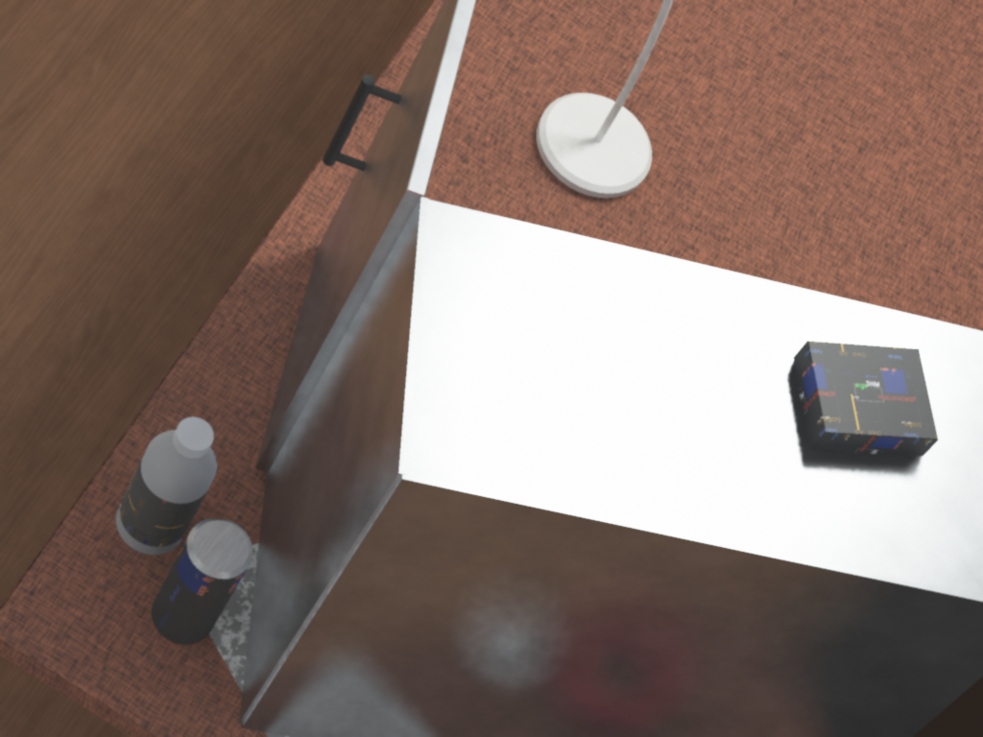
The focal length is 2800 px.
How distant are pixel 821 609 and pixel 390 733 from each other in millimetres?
409

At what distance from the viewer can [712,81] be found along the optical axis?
9.117 feet

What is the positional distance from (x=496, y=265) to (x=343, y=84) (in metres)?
1.665

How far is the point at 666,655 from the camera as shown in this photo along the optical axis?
211.4cm

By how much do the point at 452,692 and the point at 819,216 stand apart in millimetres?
766

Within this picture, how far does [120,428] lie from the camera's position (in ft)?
10.783

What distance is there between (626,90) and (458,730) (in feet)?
2.198

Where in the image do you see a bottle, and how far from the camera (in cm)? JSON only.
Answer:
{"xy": [168, 487], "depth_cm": 222.3}

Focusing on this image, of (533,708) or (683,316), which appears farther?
(533,708)

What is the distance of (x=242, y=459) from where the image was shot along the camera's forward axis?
239.0 cm

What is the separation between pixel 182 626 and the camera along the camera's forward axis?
2.252 m

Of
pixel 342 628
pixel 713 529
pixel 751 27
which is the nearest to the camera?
pixel 713 529

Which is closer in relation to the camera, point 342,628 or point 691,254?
point 342,628

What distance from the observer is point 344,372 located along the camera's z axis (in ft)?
7.091

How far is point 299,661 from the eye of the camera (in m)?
2.155

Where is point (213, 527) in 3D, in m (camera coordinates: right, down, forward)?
(-0.218, 0.125, 2.194)

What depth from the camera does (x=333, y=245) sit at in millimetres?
2398

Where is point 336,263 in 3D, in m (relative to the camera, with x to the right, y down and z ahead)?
(-0.129, -0.087, 2.324)
